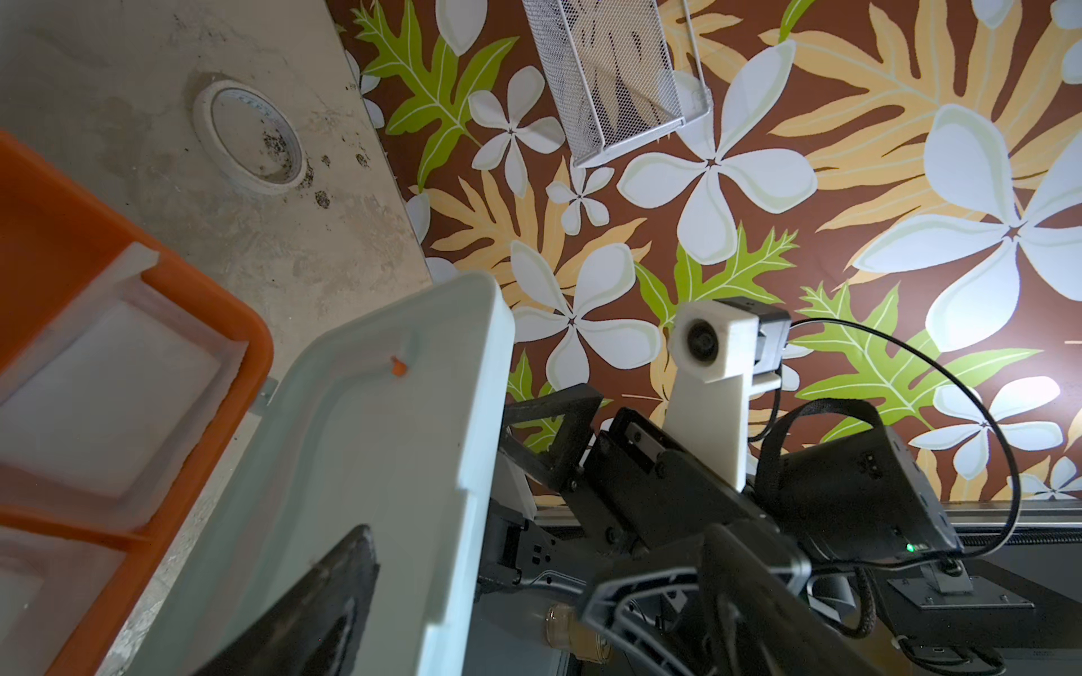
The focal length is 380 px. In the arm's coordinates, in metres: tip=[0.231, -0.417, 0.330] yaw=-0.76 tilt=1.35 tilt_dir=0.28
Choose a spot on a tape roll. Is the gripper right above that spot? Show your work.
Tape roll: pixel (249, 137)
Where the gripper would land: (129, 558)
Gap right in the image: about -0.006 m (measured in the arm's xy plane; from this camera angle, the point appears right of the landing spot)
Gap up in the image: about 0.333 m
Image right, in the arm's axes = (cos(yaw), sin(yaw)) = (cos(-0.76), sin(-0.76)) = (0.725, -0.689)
Image up, in the arm's axes = (-sin(yaw), cos(yaw)) = (0.689, 0.725)
Move = gap right * image right + gap up * image up = -0.006 * (0.725, -0.689) + 0.333 * (0.689, 0.725) = (0.225, 0.246) m
Goal = tip + move = (0.231, -0.417) + (0.225, 0.246) = (0.456, -0.171) m
Distance to move = sqrt(0.225^2 + 0.246^2) = 0.333 m
Lined up (within 0.02 m)? 0.333 >= 0.02, so no
